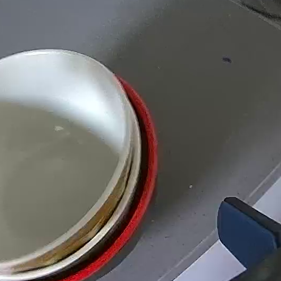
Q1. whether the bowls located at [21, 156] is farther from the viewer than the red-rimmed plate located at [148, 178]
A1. yes

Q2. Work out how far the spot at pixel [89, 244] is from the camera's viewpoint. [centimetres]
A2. Roughly 19.4 centimetres.

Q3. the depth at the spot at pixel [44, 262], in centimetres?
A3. The depth is 18.5 centimetres.

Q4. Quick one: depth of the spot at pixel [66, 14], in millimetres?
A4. Around 418 millimetres.

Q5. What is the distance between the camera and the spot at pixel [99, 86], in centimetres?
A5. Somewhere near 23.1 centimetres.

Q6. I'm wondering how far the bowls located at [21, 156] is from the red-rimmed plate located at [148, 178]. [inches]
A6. Just about 4.3 inches.

